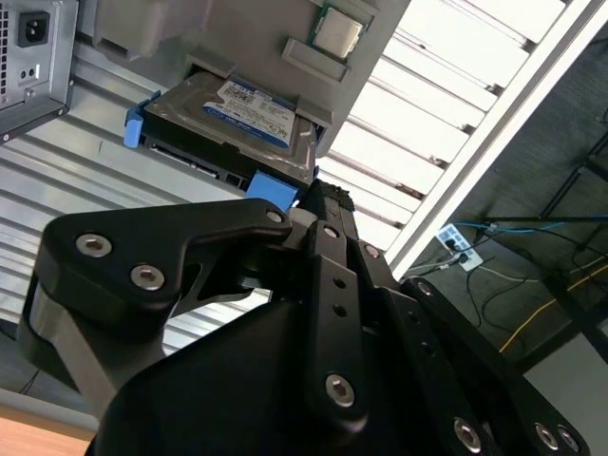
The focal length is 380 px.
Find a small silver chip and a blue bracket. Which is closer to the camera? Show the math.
Small silver chip: at (338, 30), depth ≈ 29.8 cm
Blue bracket: at (134, 123), depth ≈ 19.5 cm
Depths: 19.5 < 29.8
Closer to the camera: blue bracket
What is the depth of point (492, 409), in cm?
8.6
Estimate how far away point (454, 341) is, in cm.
10.0
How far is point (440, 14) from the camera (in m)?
0.31
